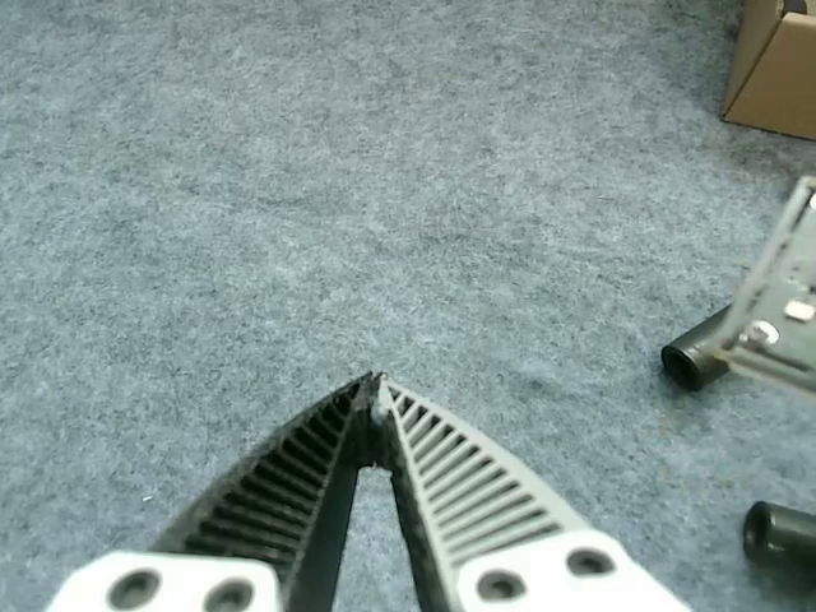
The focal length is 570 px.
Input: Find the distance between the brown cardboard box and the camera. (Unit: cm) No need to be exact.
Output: Around 22 centimetres.
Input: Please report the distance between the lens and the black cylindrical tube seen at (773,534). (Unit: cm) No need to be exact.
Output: Around 17 centimetres.
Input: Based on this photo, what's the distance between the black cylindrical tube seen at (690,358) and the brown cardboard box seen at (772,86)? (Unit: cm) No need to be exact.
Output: Around 12 centimetres.
